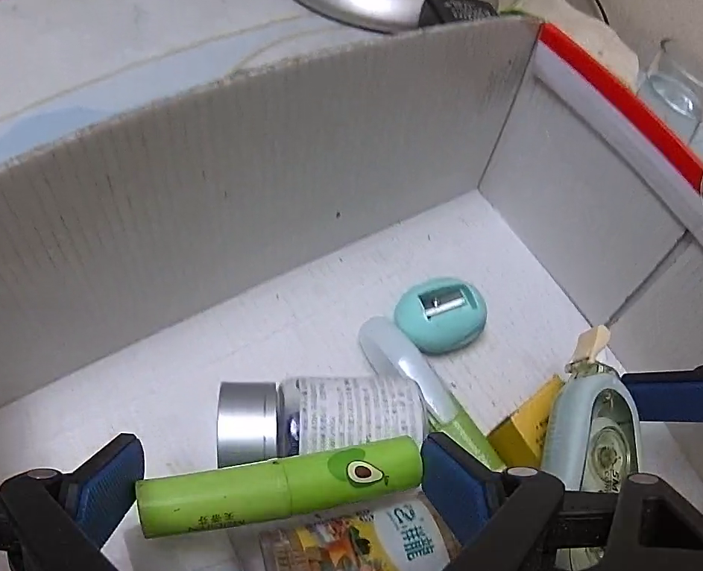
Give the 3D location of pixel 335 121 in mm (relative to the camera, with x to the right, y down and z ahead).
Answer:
(-5, -57, 190)

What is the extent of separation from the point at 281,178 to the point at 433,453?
10.9 centimetres

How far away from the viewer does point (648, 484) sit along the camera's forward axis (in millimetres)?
90

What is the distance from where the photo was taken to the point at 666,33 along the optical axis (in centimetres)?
43.4

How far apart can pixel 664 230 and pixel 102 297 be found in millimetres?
216

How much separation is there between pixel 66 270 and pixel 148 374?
0.210 feet

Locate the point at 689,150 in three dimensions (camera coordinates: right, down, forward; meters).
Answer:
(0.127, -0.050, 0.176)

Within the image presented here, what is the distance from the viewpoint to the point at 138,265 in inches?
7.20

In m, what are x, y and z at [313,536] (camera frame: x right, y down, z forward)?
(-0.010, 0.074, 0.154)

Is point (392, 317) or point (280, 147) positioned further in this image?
point (392, 317)

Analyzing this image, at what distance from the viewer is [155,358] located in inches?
8.43

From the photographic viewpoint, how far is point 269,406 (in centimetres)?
17.1

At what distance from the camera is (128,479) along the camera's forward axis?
12.5 cm

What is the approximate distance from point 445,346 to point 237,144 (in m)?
0.115

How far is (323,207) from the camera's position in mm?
225

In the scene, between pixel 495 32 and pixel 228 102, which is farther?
pixel 495 32

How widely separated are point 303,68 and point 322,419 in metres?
0.109

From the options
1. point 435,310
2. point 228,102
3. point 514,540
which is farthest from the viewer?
point 435,310

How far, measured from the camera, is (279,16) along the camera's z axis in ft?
1.214

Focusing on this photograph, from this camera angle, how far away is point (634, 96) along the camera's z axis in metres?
0.187

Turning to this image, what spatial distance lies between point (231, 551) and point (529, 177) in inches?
8.21

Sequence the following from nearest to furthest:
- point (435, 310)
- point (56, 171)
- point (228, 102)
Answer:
1. point (56, 171)
2. point (228, 102)
3. point (435, 310)

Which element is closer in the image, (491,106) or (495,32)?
(495,32)
